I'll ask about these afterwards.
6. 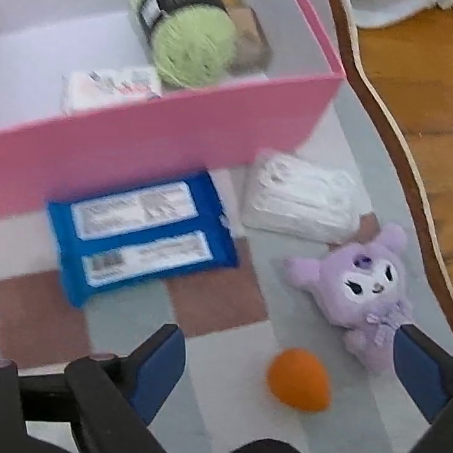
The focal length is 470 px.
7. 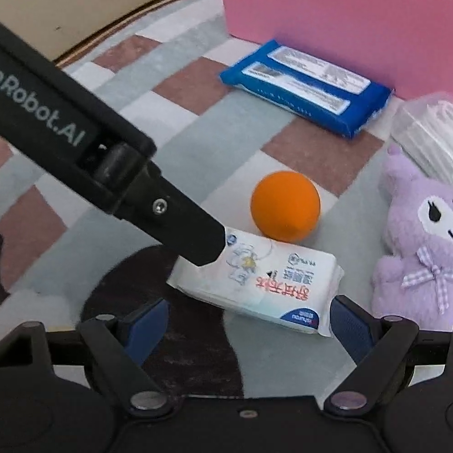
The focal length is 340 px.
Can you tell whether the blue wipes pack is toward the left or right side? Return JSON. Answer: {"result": "right"}
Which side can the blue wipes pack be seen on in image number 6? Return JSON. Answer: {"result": "left"}
